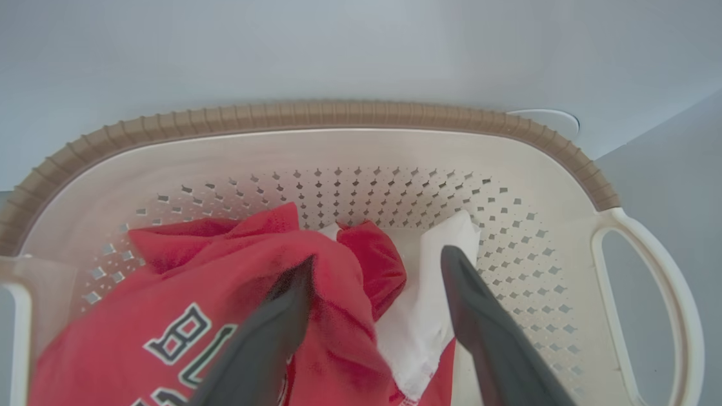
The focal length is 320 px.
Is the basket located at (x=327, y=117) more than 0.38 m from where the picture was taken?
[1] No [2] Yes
1
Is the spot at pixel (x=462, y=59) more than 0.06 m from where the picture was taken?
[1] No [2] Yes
2
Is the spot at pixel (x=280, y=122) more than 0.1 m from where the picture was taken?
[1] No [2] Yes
2
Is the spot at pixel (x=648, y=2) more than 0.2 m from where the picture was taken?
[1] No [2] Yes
1
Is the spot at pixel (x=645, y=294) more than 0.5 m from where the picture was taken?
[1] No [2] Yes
1
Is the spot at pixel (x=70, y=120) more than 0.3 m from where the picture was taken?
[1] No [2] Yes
1
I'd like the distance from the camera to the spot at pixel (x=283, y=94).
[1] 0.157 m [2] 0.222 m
1
